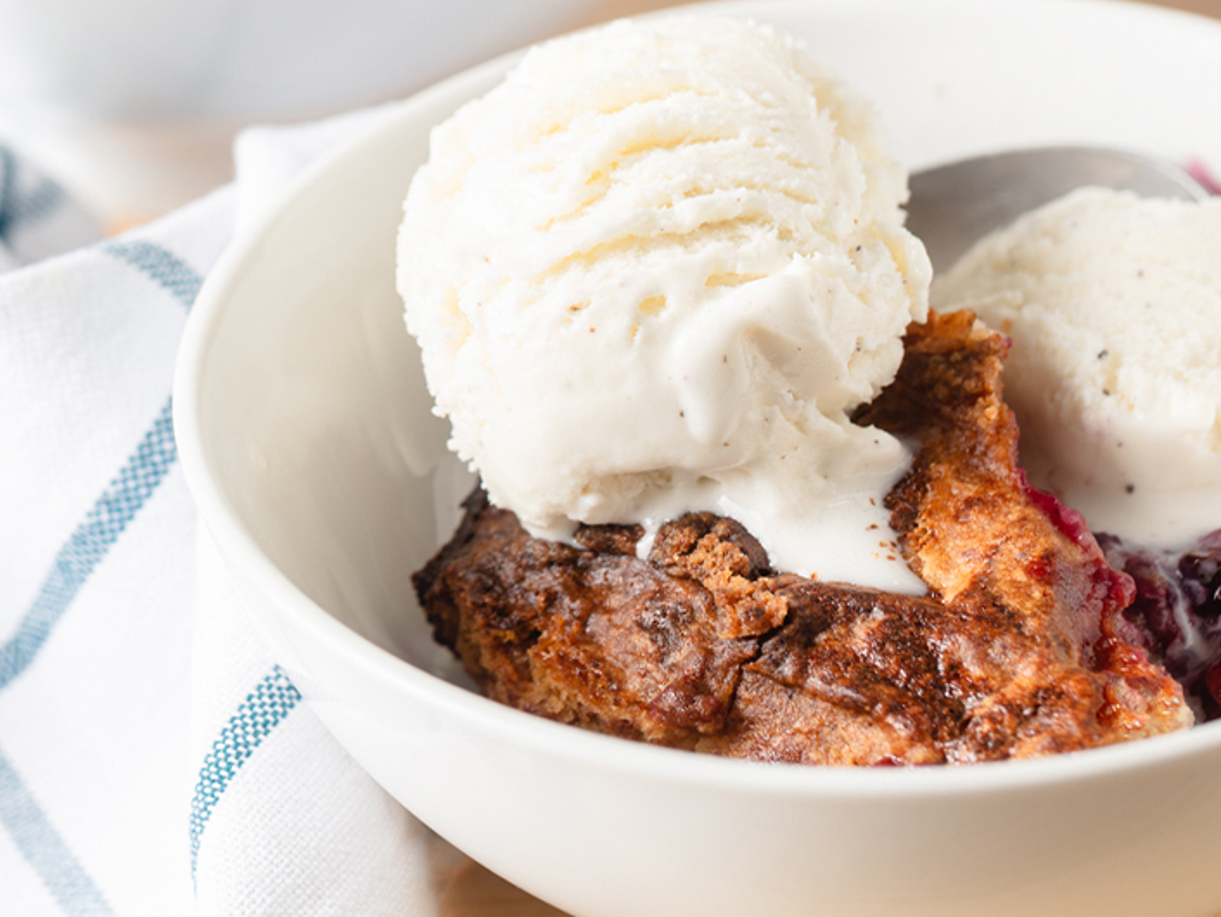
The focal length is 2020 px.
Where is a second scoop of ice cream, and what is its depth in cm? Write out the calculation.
Location: (668, 282)
Edges: (523, 64), (875, 583)
Size in the image = sqrt((875 - 523)^2 + (583 - 64)^2) = 627 px
Physical size ≈ 6.7 cm
Distance from the camera = focal length * physical size / size in the image = 2020 * 6.7 / 627 = 21.6 cm
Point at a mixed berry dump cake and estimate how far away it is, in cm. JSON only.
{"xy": [933, 649], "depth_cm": 19.8}
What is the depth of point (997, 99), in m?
0.287
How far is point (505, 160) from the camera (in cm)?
22.2
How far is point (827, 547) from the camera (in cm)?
21.3
